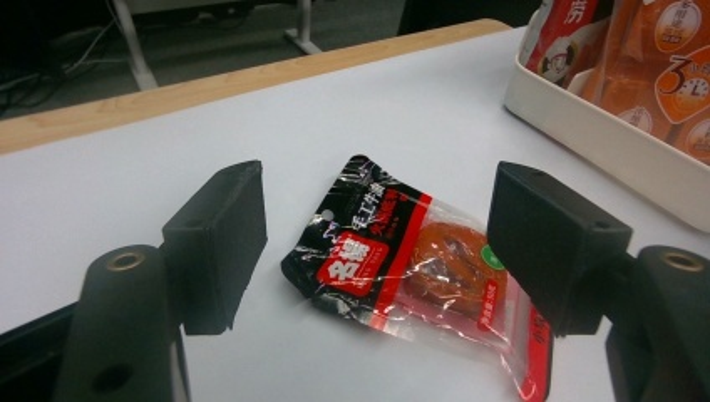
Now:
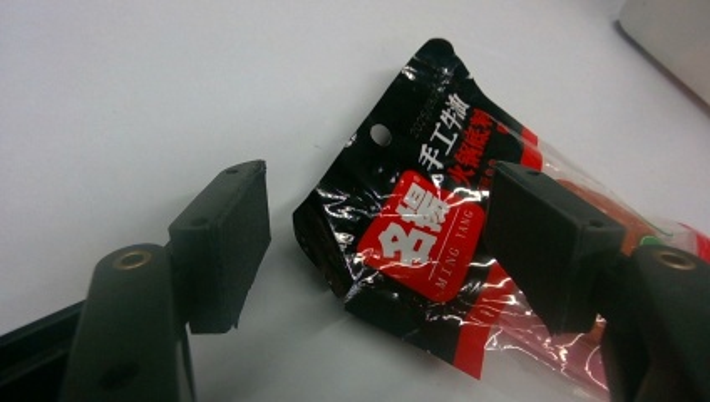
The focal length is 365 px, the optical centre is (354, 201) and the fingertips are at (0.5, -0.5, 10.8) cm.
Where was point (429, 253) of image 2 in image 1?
[354, 273]
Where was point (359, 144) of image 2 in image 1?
[316, 222]
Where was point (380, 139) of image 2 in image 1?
[327, 217]
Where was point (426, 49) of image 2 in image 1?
[351, 162]
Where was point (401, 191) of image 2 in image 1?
[340, 243]
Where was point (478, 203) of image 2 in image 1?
[385, 243]
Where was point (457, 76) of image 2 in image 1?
[374, 172]
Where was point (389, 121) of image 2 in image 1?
[332, 206]
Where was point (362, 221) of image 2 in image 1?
[320, 261]
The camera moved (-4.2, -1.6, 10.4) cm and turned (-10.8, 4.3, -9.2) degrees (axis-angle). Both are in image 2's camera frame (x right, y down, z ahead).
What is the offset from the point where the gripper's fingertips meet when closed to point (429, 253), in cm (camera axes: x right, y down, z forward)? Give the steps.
In image 1: (354, 273)
Lens distortion: small
With the camera's turn undone = (354, 273) rotated by (10.8, -4.3, 9.2) degrees = (321, 201)
Parallax in x = 321 - 429 = -108 px
Pixels from centre = 321 - 354 = -33 px
Depth = (focal length * move right - pixels from centre * move ahead) / parallax = (365 * (-4.2) - (-33) * 10.4) / (-108) = (-1533 - (-343.2)) / (-108) = -1189.8 / (-108) = 11.0 cm
Right of the camera = (x - centre x) * depth / focal length = (429 - 354) * 11.0 / 365 = 2.3 cm
Down from the camera = (y - centre y) * depth / focal length = (253 - 201) * 11.0 / 365 = 1.6 cm
From the fingertips = (right, down, depth) - fingertips = (2.3, 1.6, 11.0) - (0.5, -0.5, 10.8) = (1.8, 2.1, 0.2) cm
Between the fingers? no
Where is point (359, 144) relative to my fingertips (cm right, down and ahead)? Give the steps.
In image 1: (316, 222)
Lens distortion: small
With the camera's turn undone = (316, 222) rotated by (10.8, -4.3, 9.2) degrees = (290, 144)
Parallax in x = 290 - 359 = -69 px
Pixels from centre = 290 - 354 = -64 px
Depth = (focal length * move right - pixels from centre * move ahead) / parallax = (365 * (-4.2) - (-64) * 10.4) / (-69) = (-1533 - (-665.6)) / (-69) = -867.4 / (-69) = 12.6 cm
Right of the camera = (x - centre x) * depth / focal length = (359 - 354) * 12.6 / 365 = 0.2 cm
Down from the camera = (y - centre y) * depth / focal length = (144 - 201) * 12.6 / 365 = -2.0 cm
From the fingertips = (right, down, depth) - fingertips = (0.2, -2.0, 12.6) - (0.5, -0.5, 10.8) = (-0.3, -1.5, 1.8) cm
Between the fingers? no
